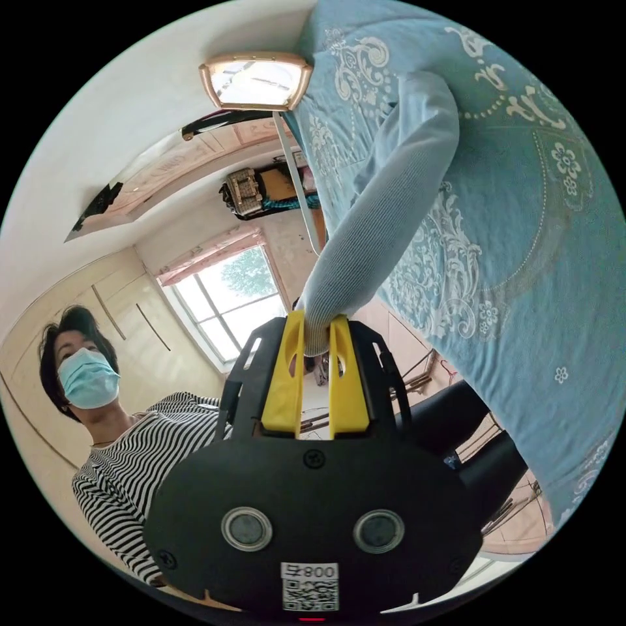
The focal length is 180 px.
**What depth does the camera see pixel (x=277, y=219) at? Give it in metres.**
3.83

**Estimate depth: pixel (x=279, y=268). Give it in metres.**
4.52

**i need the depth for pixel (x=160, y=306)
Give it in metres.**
4.12

